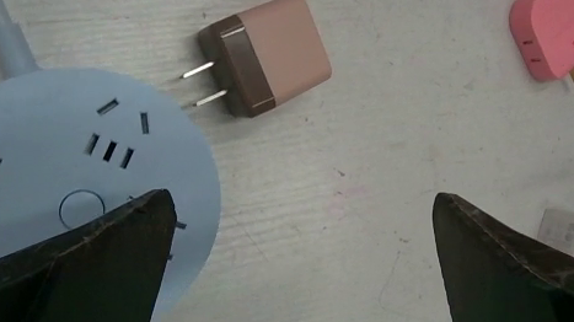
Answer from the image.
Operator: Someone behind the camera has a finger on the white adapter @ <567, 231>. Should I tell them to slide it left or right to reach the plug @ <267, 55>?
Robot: left
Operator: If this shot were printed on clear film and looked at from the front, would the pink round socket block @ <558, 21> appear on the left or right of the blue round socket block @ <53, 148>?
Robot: right
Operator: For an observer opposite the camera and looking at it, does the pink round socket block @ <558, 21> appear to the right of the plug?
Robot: no
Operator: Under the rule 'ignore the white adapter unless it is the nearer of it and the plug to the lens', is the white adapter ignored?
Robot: yes
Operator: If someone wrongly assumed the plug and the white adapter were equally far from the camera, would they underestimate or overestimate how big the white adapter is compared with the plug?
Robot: underestimate
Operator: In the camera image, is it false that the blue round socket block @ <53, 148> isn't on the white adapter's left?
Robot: yes
